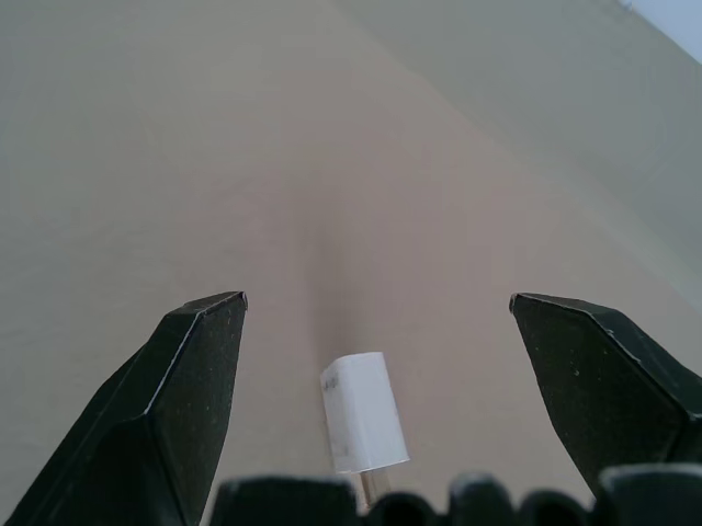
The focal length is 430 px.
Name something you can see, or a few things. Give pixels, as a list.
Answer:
- white charger [362, 426]

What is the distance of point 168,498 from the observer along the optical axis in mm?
62

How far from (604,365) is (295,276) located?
5.31 inches

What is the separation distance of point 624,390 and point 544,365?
0.024 m

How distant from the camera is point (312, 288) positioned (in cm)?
18.7

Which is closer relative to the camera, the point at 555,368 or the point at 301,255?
the point at 555,368

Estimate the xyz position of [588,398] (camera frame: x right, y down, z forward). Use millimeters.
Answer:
(42, 23, 74)

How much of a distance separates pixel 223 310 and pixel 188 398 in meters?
0.024

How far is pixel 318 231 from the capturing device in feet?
0.670

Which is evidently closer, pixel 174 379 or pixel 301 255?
pixel 174 379

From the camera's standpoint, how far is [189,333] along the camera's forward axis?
71mm

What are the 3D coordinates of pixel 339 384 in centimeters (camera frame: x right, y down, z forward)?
(-0.2, 4.1, 14.6)

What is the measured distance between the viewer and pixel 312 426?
0.507ft

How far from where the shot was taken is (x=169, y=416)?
0.062 meters

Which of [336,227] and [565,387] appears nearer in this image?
[565,387]

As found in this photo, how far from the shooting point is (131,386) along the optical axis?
0.203ft

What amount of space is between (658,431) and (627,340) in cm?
1.4

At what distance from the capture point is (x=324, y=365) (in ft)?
0.556
